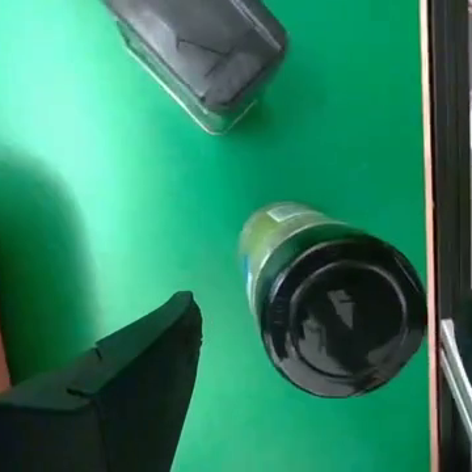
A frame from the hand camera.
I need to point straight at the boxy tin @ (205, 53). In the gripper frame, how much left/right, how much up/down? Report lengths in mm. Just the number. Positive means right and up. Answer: (-32, 63)
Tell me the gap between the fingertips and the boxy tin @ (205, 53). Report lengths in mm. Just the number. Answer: 74
